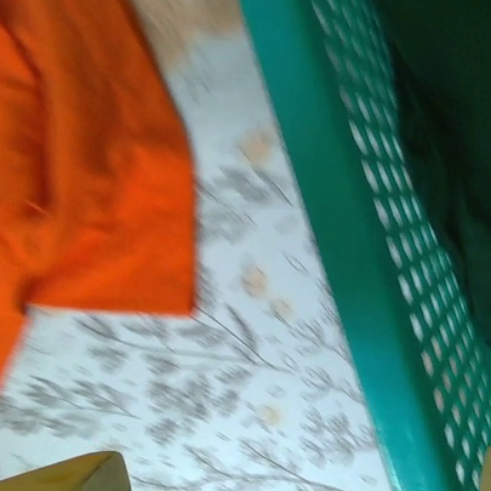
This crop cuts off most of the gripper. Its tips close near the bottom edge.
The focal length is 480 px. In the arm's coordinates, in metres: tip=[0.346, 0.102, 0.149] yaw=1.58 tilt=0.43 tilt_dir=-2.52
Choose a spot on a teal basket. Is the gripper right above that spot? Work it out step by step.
Teal basket: at (445, 397)
Going straight down, the gripper lands at: (374, 342)
Offset right in the picture ≈ 0.029 m
Offset up in the picture ≈ 0.002 m
Picture right, in the arm's axes = (cos(yaw), sin(yaw)) = (cos(1.58), sin(1.58)) = (-0.009, 1.000)
Picture up, in the arm's axes = (-sin(yaw), cos(yaw)) = (-1.000, -0.009)
Move = offset right × picture right + offset up × picture up = 0.029 × (-0.009, 1.000) + 0.002 × (-1.000, -0.009) = (-0.002, 0.029) m
Goal = tip + move = (0.346, 0.102) + (-0.002, 0.029) = (0.344, 0.131) m
Length of the move = √((-0.002)² + 0.029²) = 0.029 m
Lined up (within 0.02 m)? 0.029 ≥ 0.02, so no
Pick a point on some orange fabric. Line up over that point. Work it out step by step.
Orange fabric: at (51, 176)
Going straight down, the gripper lands at: (374, 342)
Offset right in the picture ≈ -0.141 m
Offset up in the picture ≈ 0.078 m
Picture right, in the arm's axes = (cos(yaw), sin(yaw)) = (cos(1.58), sin(1.58)) = (-0.009, 1.000)
Picture up, in the arm's axes = (-sin(yaw), cos(yaw)) = (-1.000, -0.009)
Move = offset right × picture right + offset up × picture up = -0.141 × (-0.009, 1.000) + 0.078 × (-1.000, -0.009) = (-0.077, -0.142) m
Goal = tip + move = (0.346, 0.102) + (-0.077, -0.142) = (0.269, -0.040) m
Length of the move = √((-0.077)² + (-0.142)²) = 0.162 m
Already lined up (within 0.02 m)? 0.162 ≥ 0.02, so no
